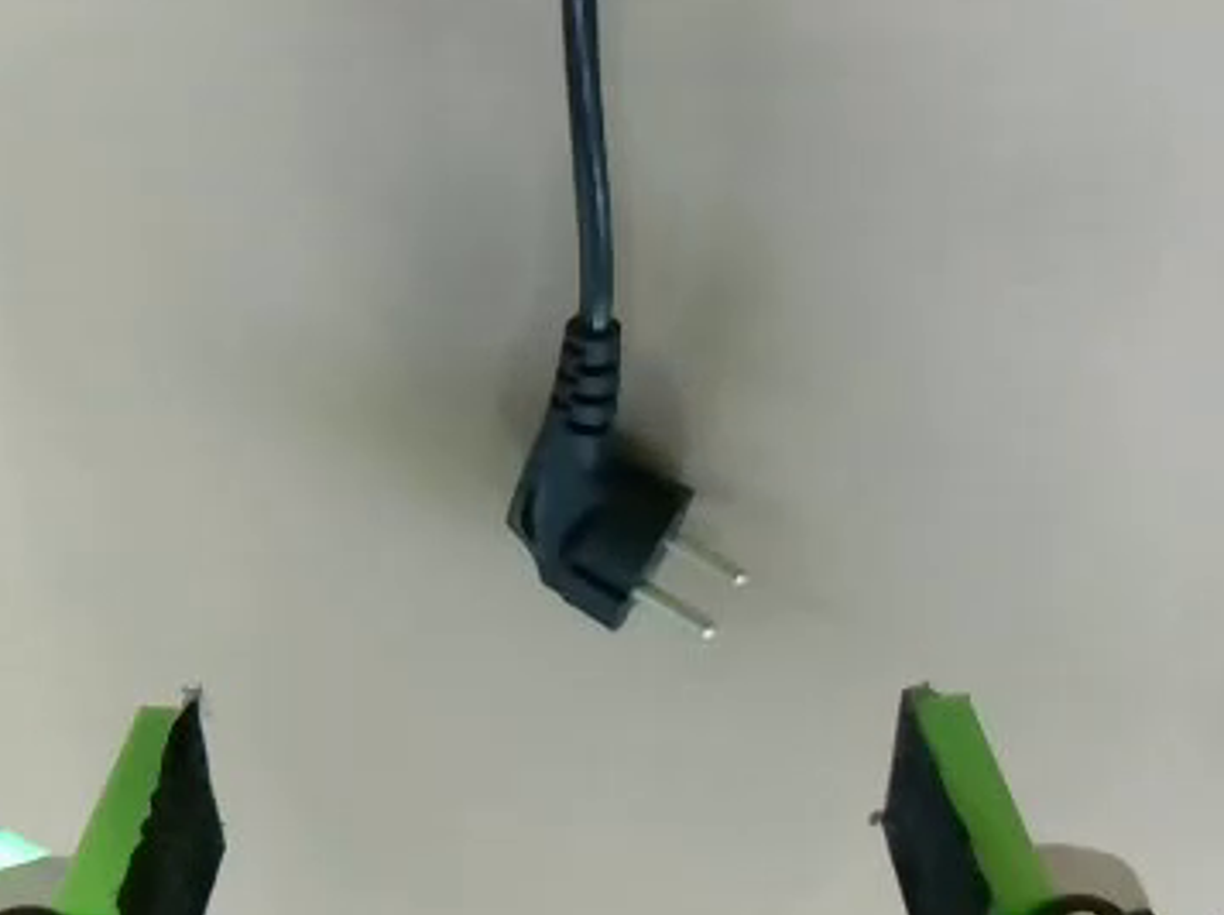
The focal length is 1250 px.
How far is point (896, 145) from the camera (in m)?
0.251
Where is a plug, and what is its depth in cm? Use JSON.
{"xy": [598, 515], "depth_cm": 25.9}
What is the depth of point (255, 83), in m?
0.264
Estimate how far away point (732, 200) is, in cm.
26.0
